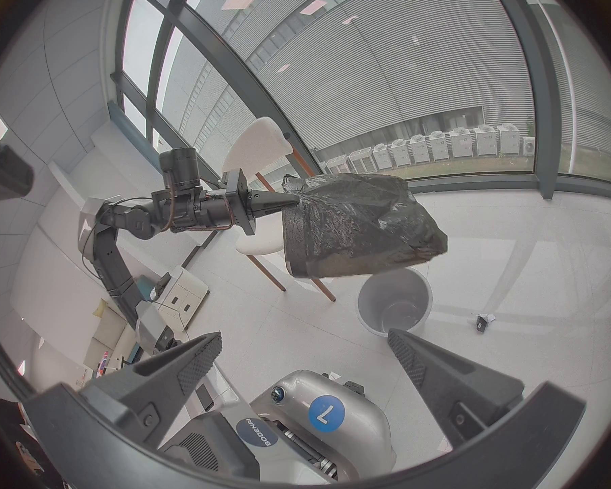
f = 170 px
Distance from camera to the spot at <180, 279> minus distance to the spot at <399, 387>: what is it? Tell me briefly.
By about 108.1 cm.
Give me the depth of the spot at <238, 381>. Tell me briefly.
Approximately 76.4 cm.
From the camera, how far is the spot at <193, 321>? Tell me briefly.
About 146.7 cm from the camera.
